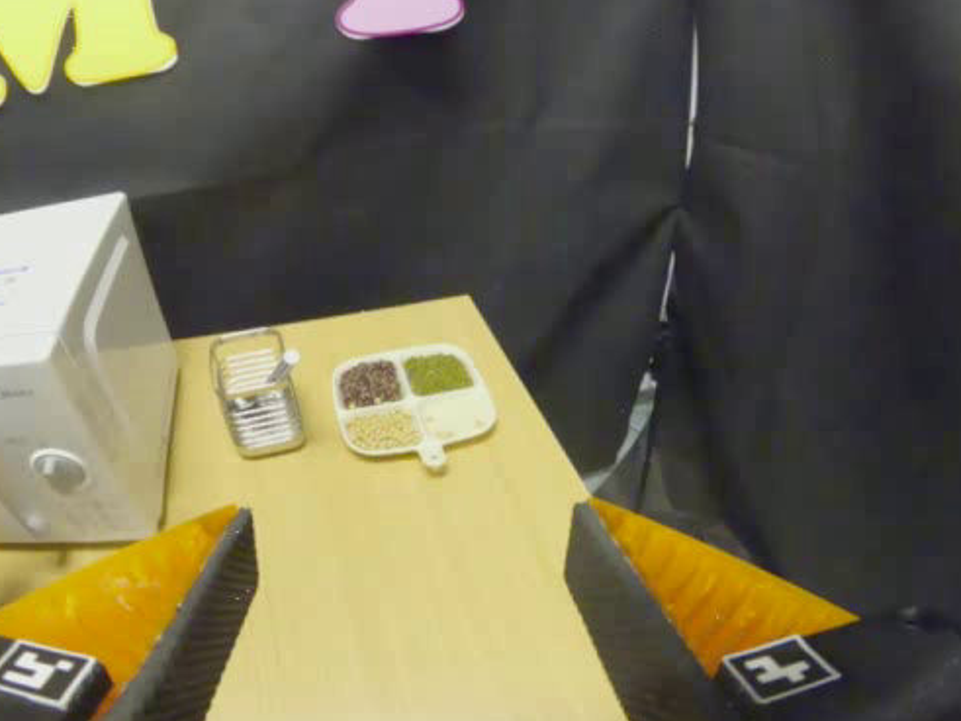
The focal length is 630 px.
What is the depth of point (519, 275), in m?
1.00
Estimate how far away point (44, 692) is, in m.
0.05
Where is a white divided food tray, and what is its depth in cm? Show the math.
Pixel: (453, 412)
Edges: (337, 421), (490, 399)
Size in pixels = sqrt((490 - 337)^2 + (421 - 399)^2) = 155 px
Actual size: about 16.8 cm
Depth = focal length * actual size / size in pixels = 630 * 16.8 / 155 = 68.3 cm
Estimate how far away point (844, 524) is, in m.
0.72
